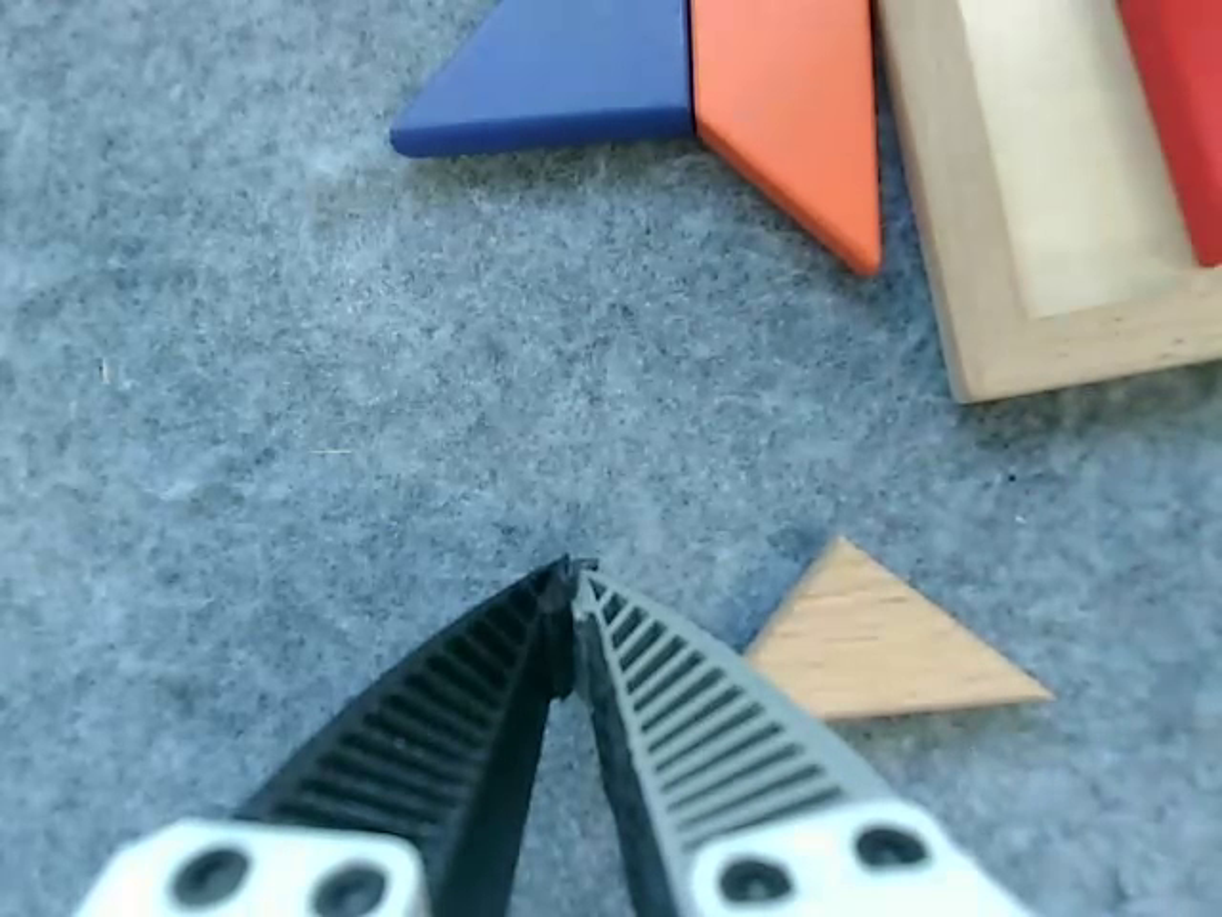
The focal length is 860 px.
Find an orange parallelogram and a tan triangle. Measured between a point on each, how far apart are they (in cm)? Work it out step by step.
Orange parallelogram: at (783, 67), depth ≈ 12.0 cm
Tan triangle: at (854, 644), depth ≈ 11.6 cm
Offset in the image plane ≈ 8.0 cm
Depth offset = 12.0 - 11.6 = 0.4 cm
Total distance = √(offset in the image plane² + depth offset²) = √(8.0² + 0.4²) = 8.0 cm
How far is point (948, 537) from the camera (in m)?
0.12
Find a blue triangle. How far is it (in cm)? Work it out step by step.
Position in the image: (554, 71)
Edge pixels: (430, 81), (691, 62)
Span in the image = √((691 - 430)² + (81 - 62)²) = 262 px
True span ≈ 3.9 cm
Distance from the camera = focal length × true span / span in the image = 860 × 3.9 / 262 = 12.8 cm
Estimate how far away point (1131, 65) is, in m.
0.12
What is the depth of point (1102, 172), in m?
0.12
